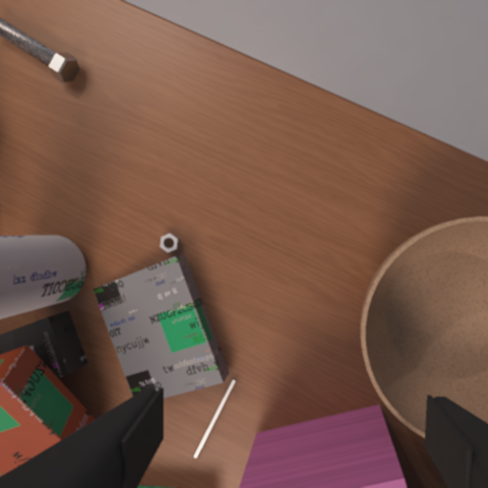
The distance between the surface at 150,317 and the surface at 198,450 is 11.0 cm.
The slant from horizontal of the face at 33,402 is 89 degrees.
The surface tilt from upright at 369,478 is 0 degrees.
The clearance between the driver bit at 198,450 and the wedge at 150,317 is 0.4 cm.
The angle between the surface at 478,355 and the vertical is 90 degrees.
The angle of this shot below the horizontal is 79 degrees.
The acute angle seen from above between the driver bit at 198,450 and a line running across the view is 63 degrees.
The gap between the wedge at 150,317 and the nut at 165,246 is 0.5 cm.
